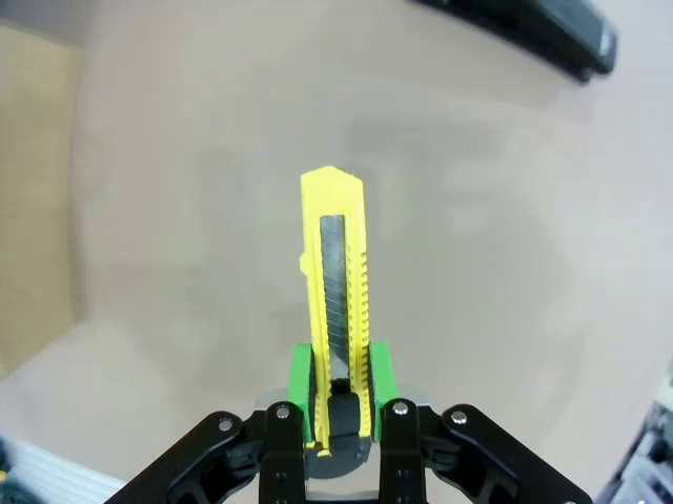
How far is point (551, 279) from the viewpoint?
20.7 cm

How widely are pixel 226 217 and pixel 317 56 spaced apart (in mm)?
97

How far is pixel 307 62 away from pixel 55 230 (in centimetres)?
17.5

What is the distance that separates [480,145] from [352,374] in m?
0.134

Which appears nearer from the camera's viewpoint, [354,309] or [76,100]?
[354,309]

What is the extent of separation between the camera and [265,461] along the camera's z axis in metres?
0.082

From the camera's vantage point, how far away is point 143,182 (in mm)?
189

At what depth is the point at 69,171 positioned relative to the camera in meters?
0.185

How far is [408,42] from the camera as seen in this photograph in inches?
6.78

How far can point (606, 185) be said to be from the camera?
192mm

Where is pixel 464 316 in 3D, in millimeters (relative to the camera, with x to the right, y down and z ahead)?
(74, 34, 212)

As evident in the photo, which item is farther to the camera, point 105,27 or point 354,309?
point 105,27

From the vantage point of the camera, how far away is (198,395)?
8.83 inches

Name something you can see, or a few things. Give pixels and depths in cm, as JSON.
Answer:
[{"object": "yellow-and-black utility knife", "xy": [334, 305], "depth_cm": 13.3}]

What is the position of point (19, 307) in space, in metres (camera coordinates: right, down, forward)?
(-0.172, 0.026, 0.153)

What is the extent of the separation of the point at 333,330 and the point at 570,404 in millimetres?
218

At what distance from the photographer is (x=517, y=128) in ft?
0.604

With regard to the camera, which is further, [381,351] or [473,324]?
[473,324]
